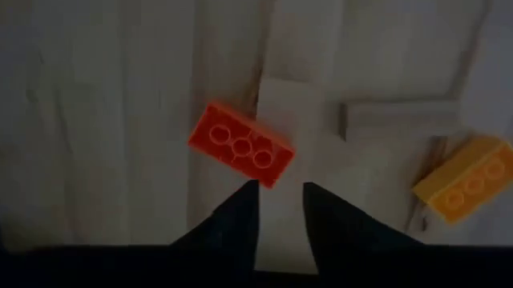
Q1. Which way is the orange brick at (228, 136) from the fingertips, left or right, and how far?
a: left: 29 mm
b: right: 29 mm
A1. a

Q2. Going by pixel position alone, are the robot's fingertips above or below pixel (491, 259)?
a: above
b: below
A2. a

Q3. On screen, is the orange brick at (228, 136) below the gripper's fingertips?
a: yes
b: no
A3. b

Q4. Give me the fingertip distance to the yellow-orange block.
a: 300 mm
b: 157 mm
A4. b

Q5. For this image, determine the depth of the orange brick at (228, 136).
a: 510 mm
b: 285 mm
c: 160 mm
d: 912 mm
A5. c

